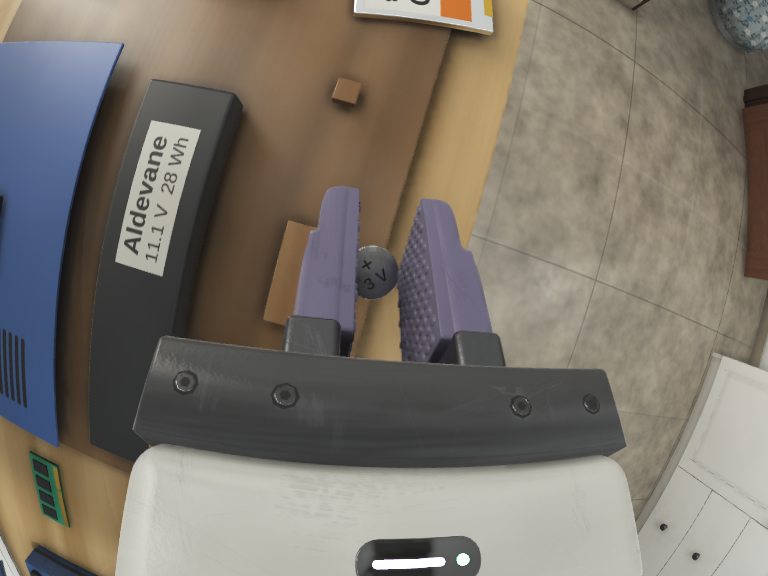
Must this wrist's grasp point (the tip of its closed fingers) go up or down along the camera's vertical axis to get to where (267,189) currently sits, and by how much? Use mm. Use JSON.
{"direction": "up", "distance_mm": 31}

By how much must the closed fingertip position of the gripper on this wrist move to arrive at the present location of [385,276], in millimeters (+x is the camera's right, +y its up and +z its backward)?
(2, -13, -12)

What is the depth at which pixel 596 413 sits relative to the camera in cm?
6.9

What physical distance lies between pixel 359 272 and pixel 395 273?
1.3 cm

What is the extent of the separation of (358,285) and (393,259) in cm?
1.6

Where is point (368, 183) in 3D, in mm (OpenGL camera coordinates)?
(-8, 52, -186)

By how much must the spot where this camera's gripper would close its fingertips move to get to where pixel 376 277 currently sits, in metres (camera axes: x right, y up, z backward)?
(-0.002, -0.014, -0.011)

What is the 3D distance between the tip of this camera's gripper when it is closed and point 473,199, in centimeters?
9.3

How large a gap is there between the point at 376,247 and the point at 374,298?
0.062ft

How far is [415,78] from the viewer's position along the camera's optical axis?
0.181 m

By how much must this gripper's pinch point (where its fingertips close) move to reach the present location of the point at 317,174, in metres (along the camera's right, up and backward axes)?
(-0.032, 0.038, -0.052)

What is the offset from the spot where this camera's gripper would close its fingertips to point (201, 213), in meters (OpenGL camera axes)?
(-0.084, 0.017, -0.033)

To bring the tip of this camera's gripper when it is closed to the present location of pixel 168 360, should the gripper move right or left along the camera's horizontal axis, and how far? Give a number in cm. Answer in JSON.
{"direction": "left", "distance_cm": 3.7}

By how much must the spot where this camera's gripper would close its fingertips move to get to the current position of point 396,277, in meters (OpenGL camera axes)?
(0.006, -0.014, -0.012)

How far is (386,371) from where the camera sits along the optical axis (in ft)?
0.223

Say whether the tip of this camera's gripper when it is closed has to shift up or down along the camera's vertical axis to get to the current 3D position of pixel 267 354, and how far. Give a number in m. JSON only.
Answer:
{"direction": "down", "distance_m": 0.029}

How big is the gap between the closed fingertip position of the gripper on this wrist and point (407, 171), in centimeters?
7.2

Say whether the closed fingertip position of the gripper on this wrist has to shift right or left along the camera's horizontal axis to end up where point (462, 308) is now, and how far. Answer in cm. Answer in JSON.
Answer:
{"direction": "right", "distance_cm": 2.0}

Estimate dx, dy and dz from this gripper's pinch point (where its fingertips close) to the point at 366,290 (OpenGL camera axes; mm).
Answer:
(-5, -18, -12)

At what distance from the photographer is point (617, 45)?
1.007m
